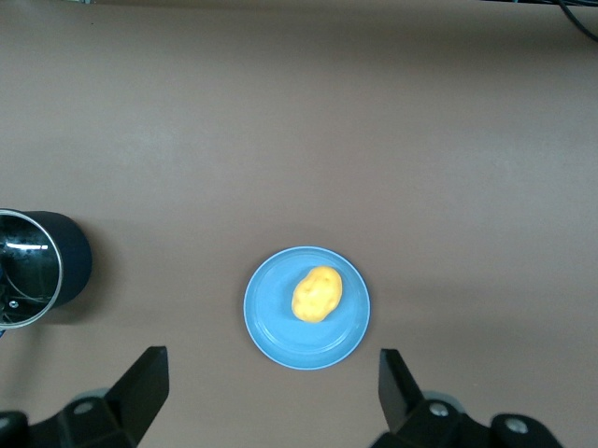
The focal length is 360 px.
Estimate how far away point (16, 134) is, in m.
0.583
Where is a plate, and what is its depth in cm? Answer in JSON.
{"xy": [280, 336], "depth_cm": 59.0}
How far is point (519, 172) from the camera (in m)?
0.574
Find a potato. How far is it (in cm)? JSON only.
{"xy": [318, 293], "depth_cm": 54.1}
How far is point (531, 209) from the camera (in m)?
0.578
